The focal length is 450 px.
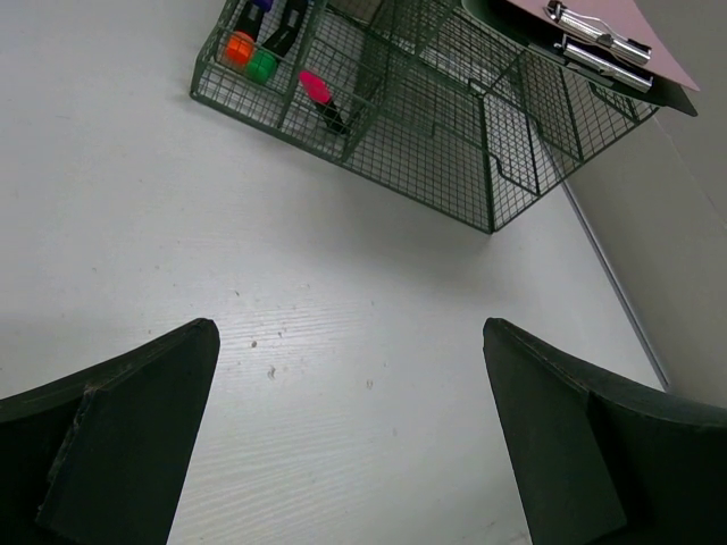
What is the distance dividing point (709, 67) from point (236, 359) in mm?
743

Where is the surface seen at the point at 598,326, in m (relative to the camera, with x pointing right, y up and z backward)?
(0.323, -0.066, -0.616)

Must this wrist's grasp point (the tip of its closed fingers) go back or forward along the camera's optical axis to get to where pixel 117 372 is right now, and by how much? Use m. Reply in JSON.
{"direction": "back", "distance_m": 0.054}

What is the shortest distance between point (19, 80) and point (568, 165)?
79.6 centimetres

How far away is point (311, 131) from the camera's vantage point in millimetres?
510

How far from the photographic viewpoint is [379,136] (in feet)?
1.870

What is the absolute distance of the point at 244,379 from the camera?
13.63 inches

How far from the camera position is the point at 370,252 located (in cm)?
47.1

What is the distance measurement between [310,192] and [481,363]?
25.6cm

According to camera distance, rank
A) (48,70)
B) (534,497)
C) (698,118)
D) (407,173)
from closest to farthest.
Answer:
(534,497)
(48,70)
(407,173)
(698,118)

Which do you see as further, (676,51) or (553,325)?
(676,51)

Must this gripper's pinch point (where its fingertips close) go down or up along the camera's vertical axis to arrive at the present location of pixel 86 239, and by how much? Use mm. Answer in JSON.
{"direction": "up", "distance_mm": 47}

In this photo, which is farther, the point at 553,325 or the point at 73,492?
the point at 553,325

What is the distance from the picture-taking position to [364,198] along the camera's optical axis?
0.504m

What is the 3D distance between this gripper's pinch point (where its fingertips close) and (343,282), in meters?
0.287

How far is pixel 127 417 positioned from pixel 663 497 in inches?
3.87

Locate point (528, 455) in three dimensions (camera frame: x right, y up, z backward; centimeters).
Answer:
(4.0, -4.4, -11.0)

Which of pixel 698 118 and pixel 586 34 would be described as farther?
pixel 698 118

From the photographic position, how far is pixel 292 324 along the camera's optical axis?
38.8 cm

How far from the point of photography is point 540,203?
693 mm

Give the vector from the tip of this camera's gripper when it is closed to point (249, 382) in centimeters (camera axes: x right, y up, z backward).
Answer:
(-8.6, -6.5, -19.8)

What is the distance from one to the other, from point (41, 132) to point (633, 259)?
79.2 centimetres

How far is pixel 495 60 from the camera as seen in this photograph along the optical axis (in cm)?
74.0

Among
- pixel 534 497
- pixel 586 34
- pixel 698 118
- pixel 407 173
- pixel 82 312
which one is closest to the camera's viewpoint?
pixel 534 497

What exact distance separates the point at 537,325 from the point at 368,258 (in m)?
0.241

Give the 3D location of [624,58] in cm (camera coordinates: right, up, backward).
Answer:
(20.8, 17.8, -35.5)

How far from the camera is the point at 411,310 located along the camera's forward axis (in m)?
0.461
